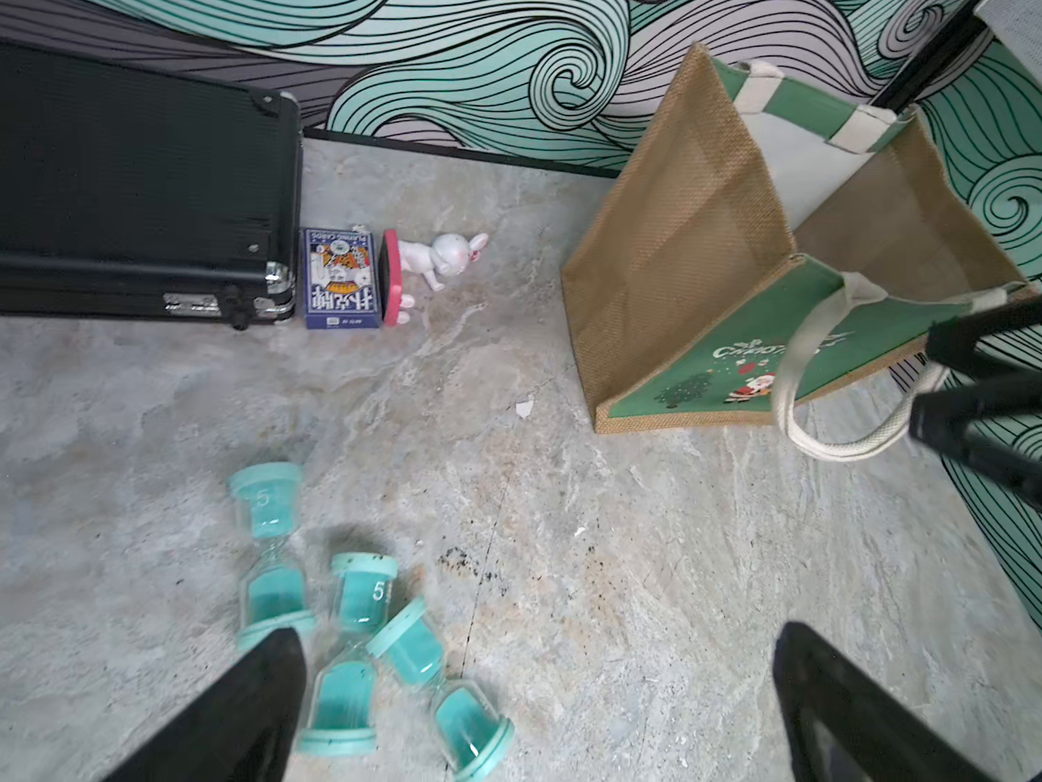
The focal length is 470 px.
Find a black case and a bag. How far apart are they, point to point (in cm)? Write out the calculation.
Black case: at (82, 187), depth ≈ 32.4 cm
Bag: at (717, 309), depth ≈ 31.8 cm
Difference in the image plane ≈ 44.3 cm
Depth difference = 32.4 - 31.8 = 0.6 cm
Straight-line distance = √(difference in the image plane² + depth difference²) = √(44.3² + 0.6²) = 44.3 cm
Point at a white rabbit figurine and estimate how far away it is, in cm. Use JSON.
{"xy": [451, 251], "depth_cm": 43.7}
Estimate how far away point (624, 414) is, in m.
0.450
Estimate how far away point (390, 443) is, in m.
0.378
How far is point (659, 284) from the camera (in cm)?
36.7
